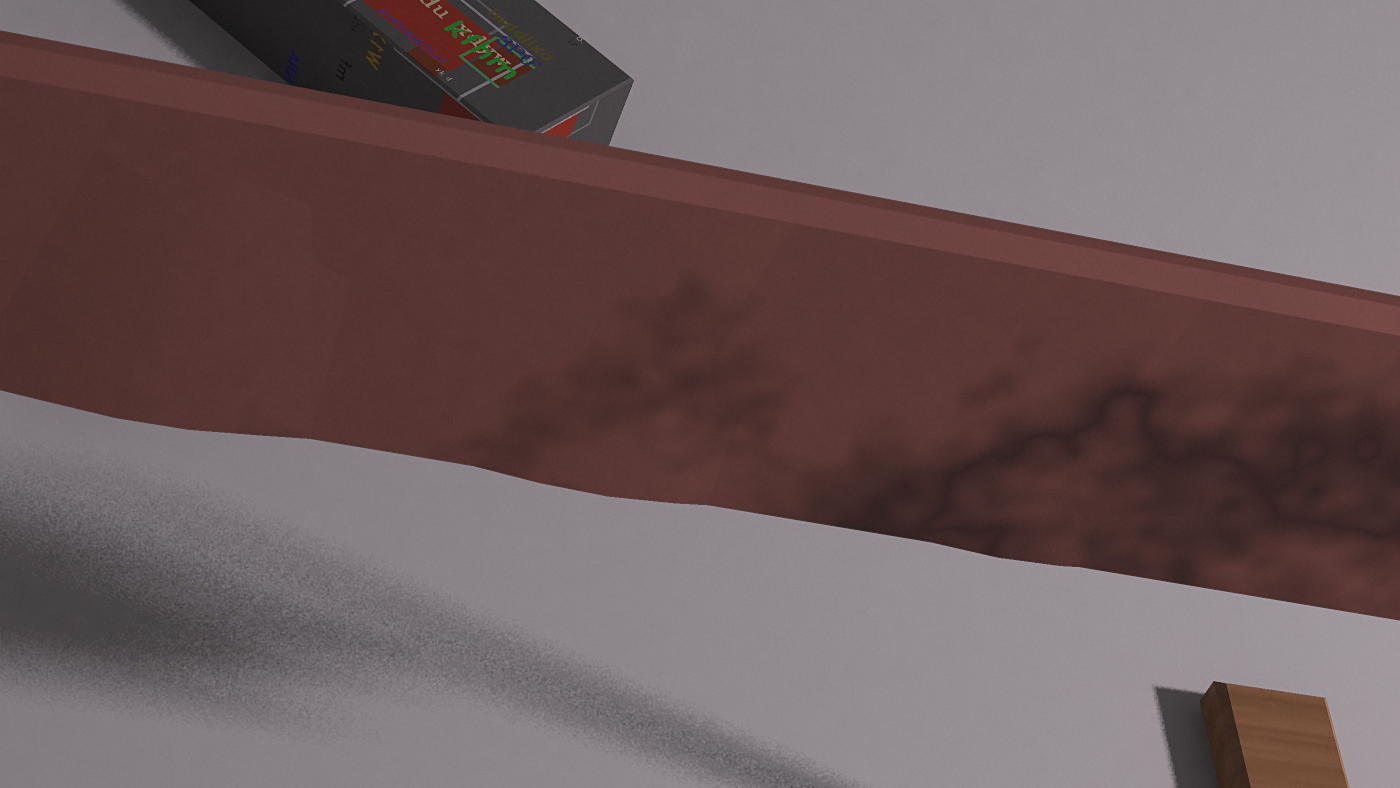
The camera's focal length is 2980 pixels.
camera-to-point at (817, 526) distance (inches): 28.4
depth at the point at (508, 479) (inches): 27.6
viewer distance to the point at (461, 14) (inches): 29.7
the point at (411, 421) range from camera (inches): 19.7
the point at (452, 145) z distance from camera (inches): 18.1
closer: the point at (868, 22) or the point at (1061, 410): point at (1061, 410)
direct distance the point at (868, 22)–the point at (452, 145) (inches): 16.6
